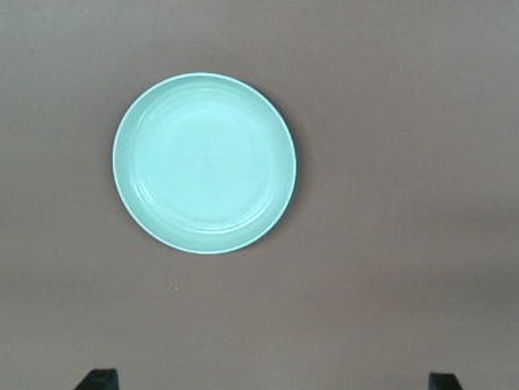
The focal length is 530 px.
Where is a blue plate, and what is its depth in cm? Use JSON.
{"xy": [205, 165], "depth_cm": 59.0}
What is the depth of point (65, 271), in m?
0.624
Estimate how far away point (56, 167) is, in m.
0.596
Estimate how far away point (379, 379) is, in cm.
66.0
